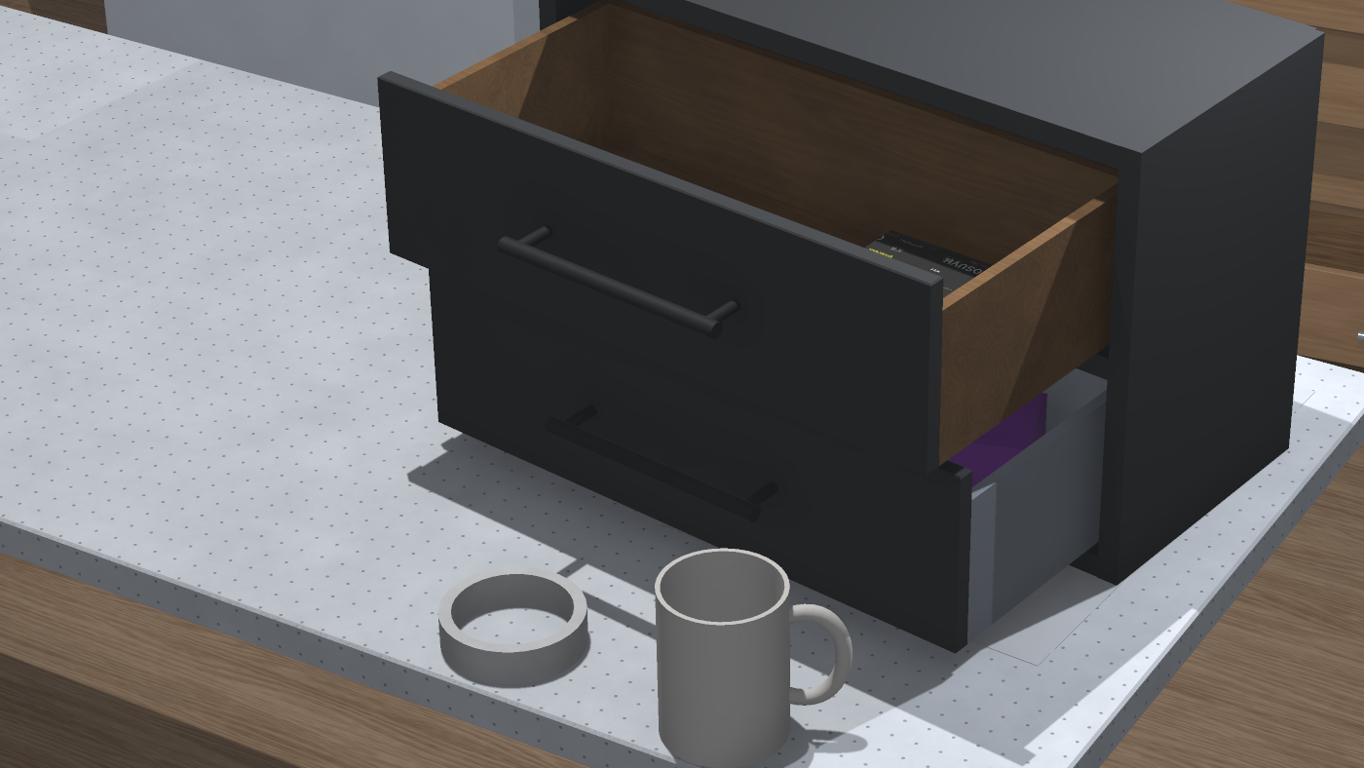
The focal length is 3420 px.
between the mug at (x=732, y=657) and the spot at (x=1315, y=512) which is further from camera the spot at (x=1315, y=512)
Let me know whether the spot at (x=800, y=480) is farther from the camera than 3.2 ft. yes
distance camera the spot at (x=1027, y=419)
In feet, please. roughly 7.2 ft
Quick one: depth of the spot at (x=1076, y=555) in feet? roughly 7.1 ft
